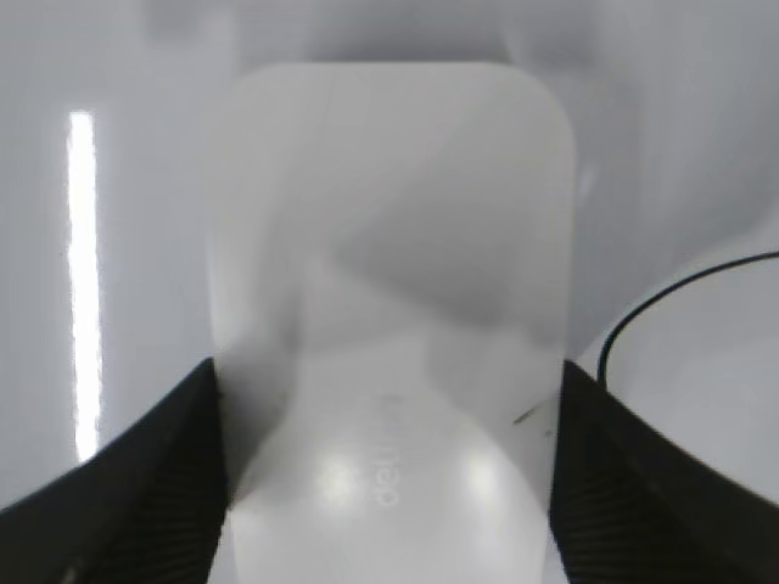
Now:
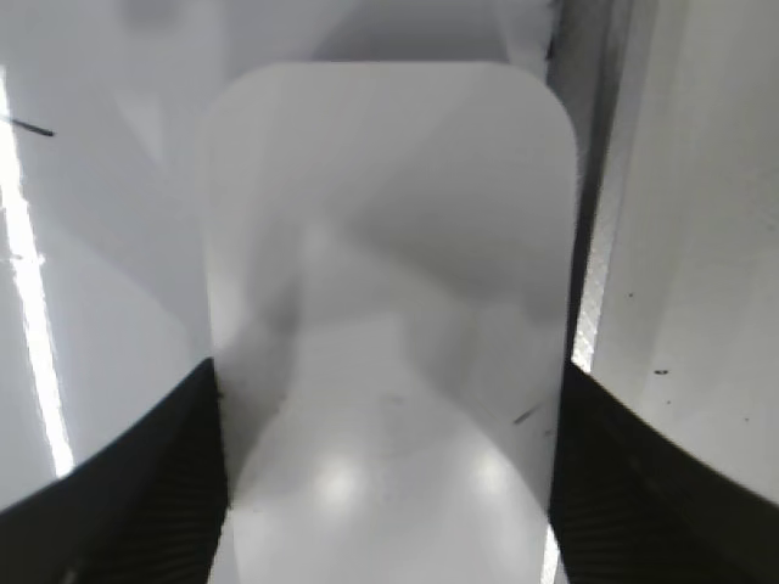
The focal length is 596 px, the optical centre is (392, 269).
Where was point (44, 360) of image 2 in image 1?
out of view
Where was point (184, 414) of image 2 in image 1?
on the gripper
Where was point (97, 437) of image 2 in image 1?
out of view
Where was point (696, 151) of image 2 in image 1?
out of view
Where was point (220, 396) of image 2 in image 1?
on the gripper
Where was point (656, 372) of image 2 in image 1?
out of view
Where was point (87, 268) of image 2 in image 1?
out of view
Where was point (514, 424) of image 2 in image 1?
moved
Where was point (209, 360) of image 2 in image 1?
on the gripper
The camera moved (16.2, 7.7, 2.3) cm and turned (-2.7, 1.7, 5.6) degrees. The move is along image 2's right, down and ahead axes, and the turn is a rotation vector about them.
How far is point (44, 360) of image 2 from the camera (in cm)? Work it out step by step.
Match in image 1: out of view, so can't triangulate
Estimated depth ≈ 14.5 cm
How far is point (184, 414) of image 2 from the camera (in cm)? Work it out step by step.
Match in image 1: it moves with the camera, so can't triangulate
Estimated depth ≈ 9.3 cm
